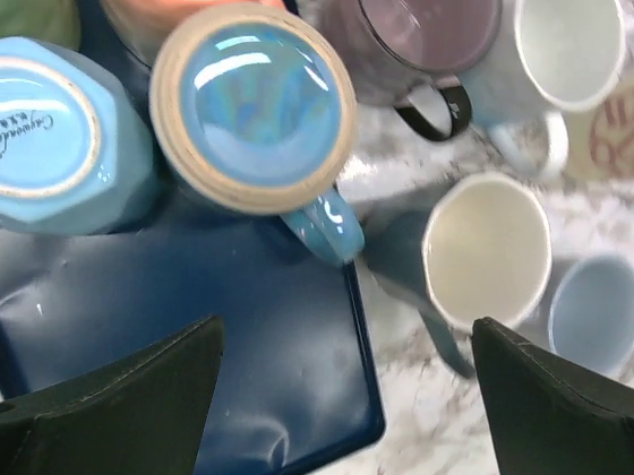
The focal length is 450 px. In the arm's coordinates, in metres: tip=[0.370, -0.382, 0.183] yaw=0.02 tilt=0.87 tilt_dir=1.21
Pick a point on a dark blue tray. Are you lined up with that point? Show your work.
Dark blue tray: at (84, 301)
Going straight down, the gripper lands at: (260, 282)
Offset right in the image ≈ -0.103 m
Offset up in the image ≈ -0.006 m
Image right, in the arm's axes = (cos(yaw), sin(yaw)) = (cos(0.02), sin(0.02)) = (1.000, 0.020)
Image up, in the arm's axes = (-sin(yaw), cos(yaw)) = (-0.020, 1.000)
Move = offset right * image right + offset up * image up = -0.103 * (1.000, 0.020) + (-0.006) * (-0.020, 1.000) = (-0.103, -0.008) m
New position = tip + move = (0.370, -0.382) + (-0.103, -0.008) = (0.267, -0.390) m
Length of the move = sqrt((-0.103)^2 + (-0.008)^2) = 0.103 m
Lined up (within 0.02 m)? 0.103 >= 0.02, so no
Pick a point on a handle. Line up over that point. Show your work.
Handle: at (325, 225)
Going straight down, the gripper lands at: (260, 282)
Offset right in the image ≈ 0.015 m
Offset up in the image ≈ 0.037 m
Image right, in the arm's axes = (cos(yaw), sin(yaw)) = (cos(0.02), sin(0.02)) = (1.000, 0.020)
Image up, in the arm's axes = (-sin(yaw), cos(yaw)) = (-0.020, 1.000)
Move = offset right * image right + offset up * image up = 0.015 * (1.000, 0.020) + 0.037 * (-0.020, 1.000) = (0.014, 0.037) m
New position = tip + move = (0.370, -0.382) + (0.014, 0.037) = (0.384, -0.345) m
Length of the move = sqrt(0.014^2 + 0.037^2) = 0.040 m
Lined up before moving (within 0.02 m)? 0.040 >= 0.02, so no
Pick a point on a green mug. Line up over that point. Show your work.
Green mug: at (41, 18)
Going straight down, the gripper lands at: (260, 282)
Offset right in the image ≈ -0.102 m
Offset up in the image ≈ 0.128 m
Image right, in the arm's axes = (cos(yaw), sin(yaw)) = (cos(0.02), sin(0.02)) = (1.000, 0.020)
Image up, in the arm's axes = (-sin(yaw), cos(yaw)) = (-0.020, 1.000)
Move = offset right * image right + offset up * image up = -0.102 * (1.000, 0.020) + 0.128 * (-0.020, 1.000) = (-0.105, 0.126) m
New position = tip + move = (0.370, -0.382) + (-0.105, 0.126) = (0.265, -0.256) m
Length of the move = sqrt((-0.105)^2 + 0.126^2) = 0.164 m
Lined up before moving (within 0.02 m)? 0.164 >= 0.02, so no
